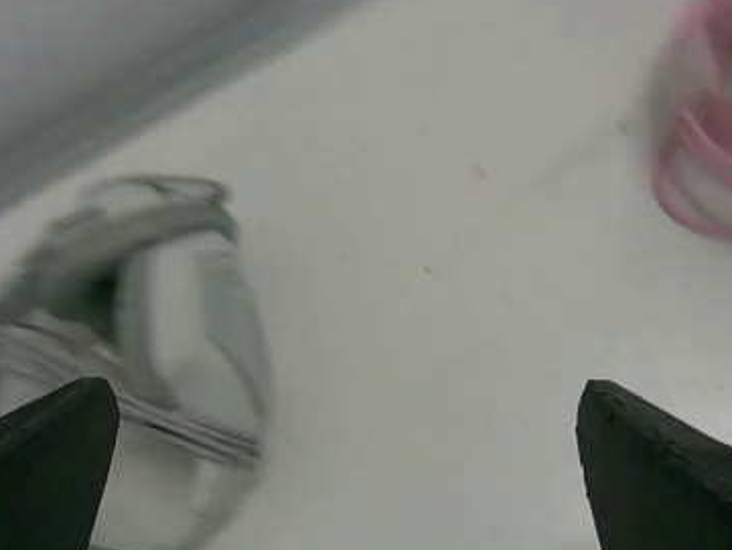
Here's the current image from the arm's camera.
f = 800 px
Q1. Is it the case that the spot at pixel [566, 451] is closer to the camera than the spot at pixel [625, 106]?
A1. Yes.

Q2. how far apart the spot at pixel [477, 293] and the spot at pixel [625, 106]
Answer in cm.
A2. roughly 14.6 centimetres

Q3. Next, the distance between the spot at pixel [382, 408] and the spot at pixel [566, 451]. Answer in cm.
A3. roughly 10.2 centimetres

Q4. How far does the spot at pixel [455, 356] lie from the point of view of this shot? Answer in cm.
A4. Somewhere near 44.2 centimetres.

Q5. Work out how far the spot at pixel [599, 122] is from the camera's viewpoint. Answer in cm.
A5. Somewhere near 47.6 centimetres.

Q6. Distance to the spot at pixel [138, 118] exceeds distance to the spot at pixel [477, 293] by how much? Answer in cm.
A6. Depth difference is 12.8 centimetres.

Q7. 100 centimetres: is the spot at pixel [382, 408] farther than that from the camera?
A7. No.

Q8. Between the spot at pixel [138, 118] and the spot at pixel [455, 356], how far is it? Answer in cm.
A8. Around 30.1 centimetres.

